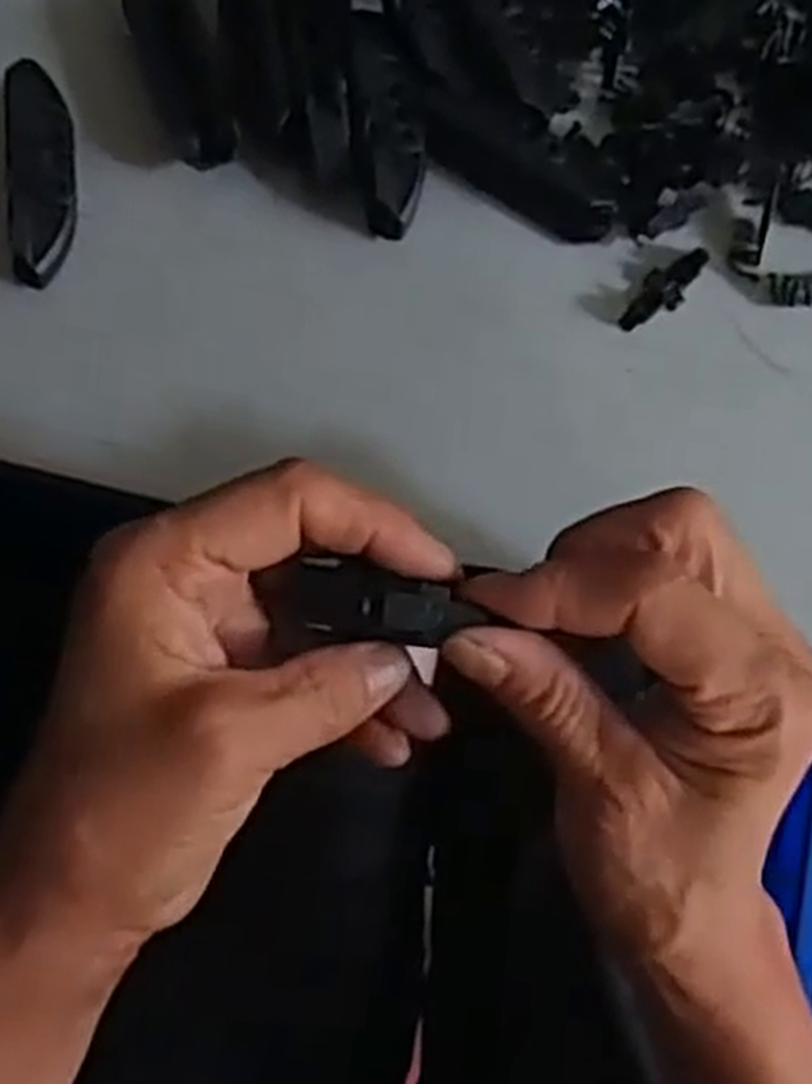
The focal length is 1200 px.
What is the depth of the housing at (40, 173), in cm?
37.8
